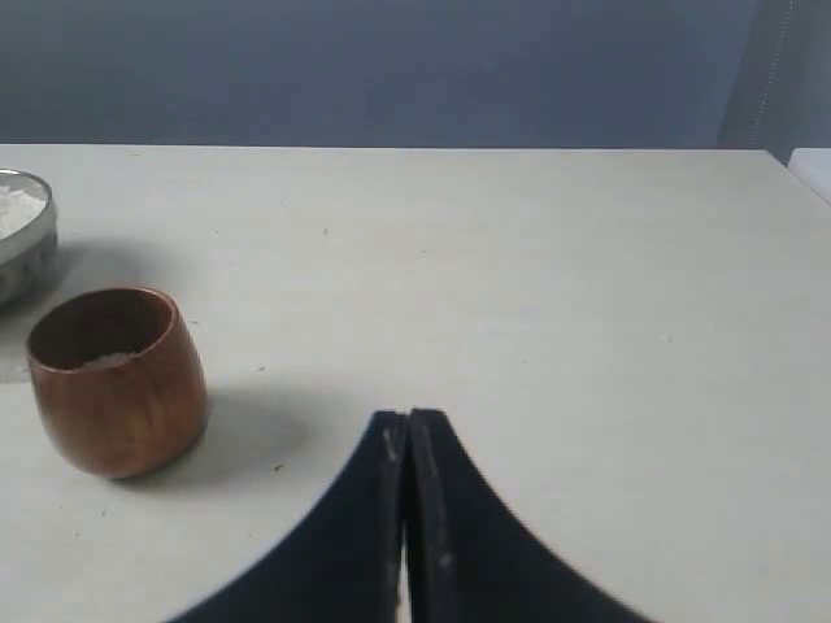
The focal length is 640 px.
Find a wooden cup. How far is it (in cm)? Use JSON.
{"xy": [118, 379], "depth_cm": 28.0}
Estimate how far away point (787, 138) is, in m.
0.964
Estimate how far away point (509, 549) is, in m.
0.073
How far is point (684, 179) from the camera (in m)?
0.603
